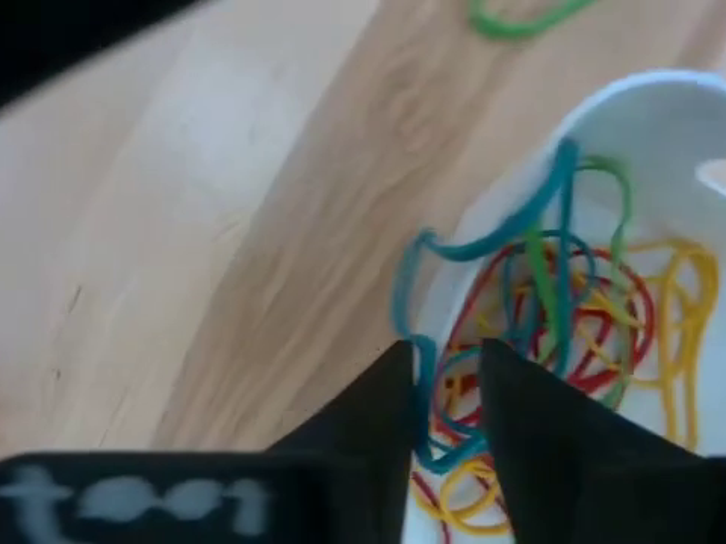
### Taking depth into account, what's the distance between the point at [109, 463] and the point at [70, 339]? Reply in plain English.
Just about 14.8 cm.

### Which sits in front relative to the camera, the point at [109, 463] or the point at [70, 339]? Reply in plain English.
The point at [109, 463], it seems.

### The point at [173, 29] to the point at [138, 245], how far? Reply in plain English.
Just about 6.7 cm.

